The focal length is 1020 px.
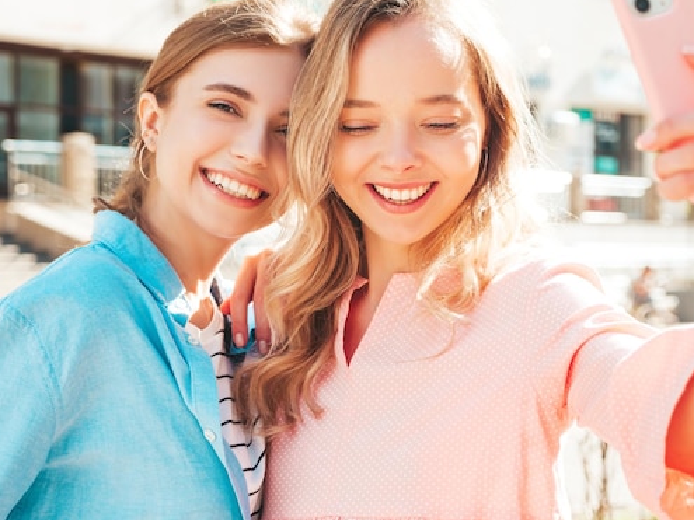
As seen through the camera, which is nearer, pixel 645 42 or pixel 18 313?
pixel 645 42

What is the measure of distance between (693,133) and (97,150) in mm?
17109

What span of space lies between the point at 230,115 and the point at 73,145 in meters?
14.2

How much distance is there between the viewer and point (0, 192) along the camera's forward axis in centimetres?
1847

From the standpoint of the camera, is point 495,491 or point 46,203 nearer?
point 495,491

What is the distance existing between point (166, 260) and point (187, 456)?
47 cm

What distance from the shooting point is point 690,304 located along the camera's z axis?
16.0 metres

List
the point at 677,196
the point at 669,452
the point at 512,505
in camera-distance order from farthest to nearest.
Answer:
the point at 512,505, the point at 669,452, the point at 677,196

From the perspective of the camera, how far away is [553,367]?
174 cm

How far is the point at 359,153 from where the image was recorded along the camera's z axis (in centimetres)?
203

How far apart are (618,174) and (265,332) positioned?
999 inches

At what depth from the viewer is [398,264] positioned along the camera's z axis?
2.19 m

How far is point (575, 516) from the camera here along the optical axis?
410cm

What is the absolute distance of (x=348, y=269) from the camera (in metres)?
2.25

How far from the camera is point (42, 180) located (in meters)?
16.3

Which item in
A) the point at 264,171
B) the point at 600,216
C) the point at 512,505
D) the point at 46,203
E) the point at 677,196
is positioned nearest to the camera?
the point at 677,196

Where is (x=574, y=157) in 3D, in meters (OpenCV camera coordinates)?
(5.41, -2.44, 24.19)

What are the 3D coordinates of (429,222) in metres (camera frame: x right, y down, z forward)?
(0.16, -0.08, 2.02)

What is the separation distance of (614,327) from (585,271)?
23cm

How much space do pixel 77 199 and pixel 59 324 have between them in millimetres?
14435

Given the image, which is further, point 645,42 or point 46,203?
point 46,203

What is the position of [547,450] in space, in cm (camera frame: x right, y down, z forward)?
(36, 34, 183)

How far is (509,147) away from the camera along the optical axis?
2.11m
